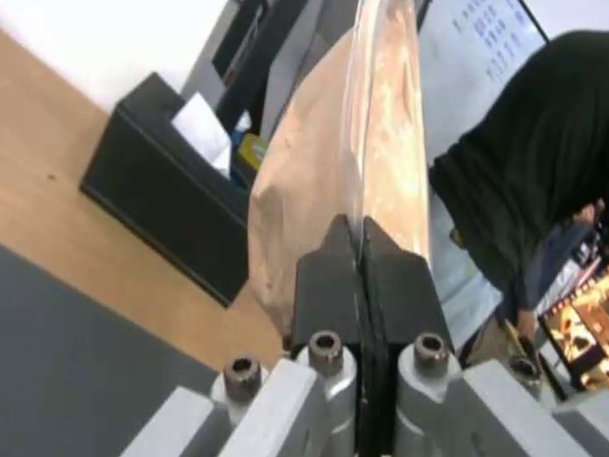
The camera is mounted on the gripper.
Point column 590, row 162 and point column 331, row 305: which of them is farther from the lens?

point column 590, row 162

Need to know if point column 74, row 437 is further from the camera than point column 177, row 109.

no

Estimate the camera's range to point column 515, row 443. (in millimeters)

69 millimetres

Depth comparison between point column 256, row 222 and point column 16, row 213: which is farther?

point column 16, row 213

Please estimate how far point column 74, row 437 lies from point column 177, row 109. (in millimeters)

304 millimetres

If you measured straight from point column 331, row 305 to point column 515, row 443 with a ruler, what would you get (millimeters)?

55 millimetres

